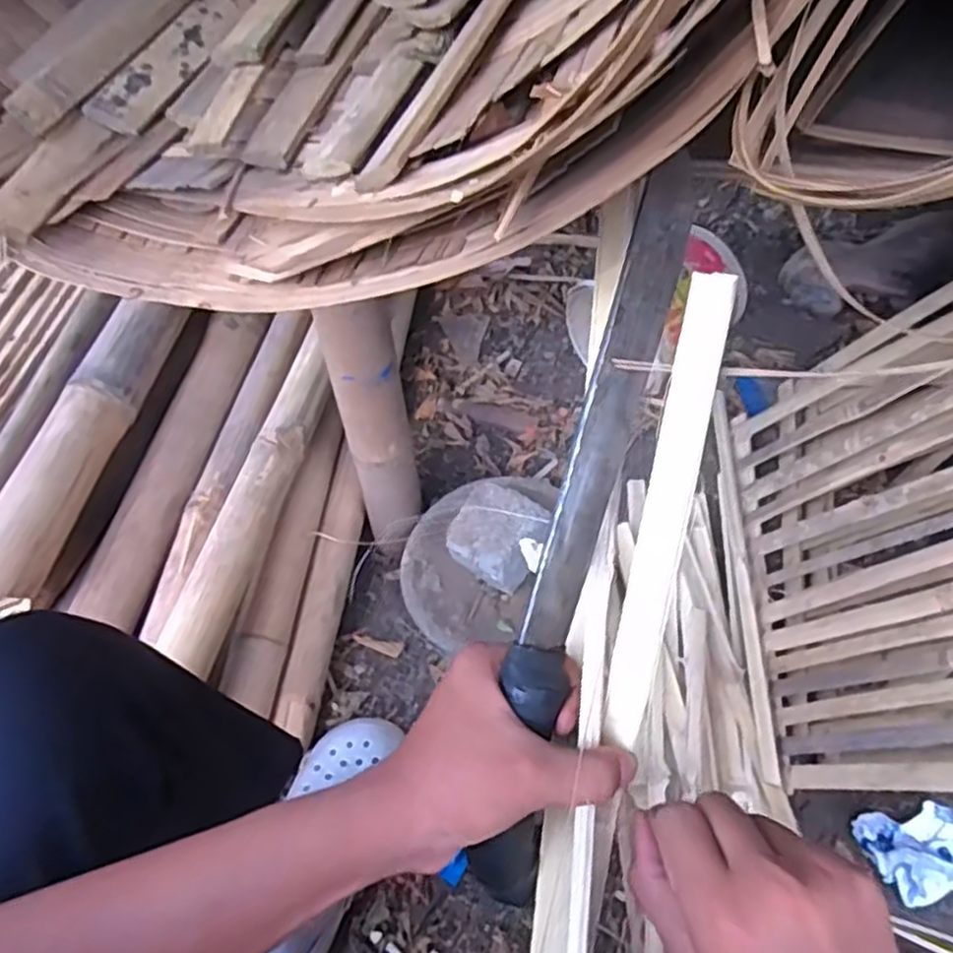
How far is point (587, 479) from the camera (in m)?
0.346
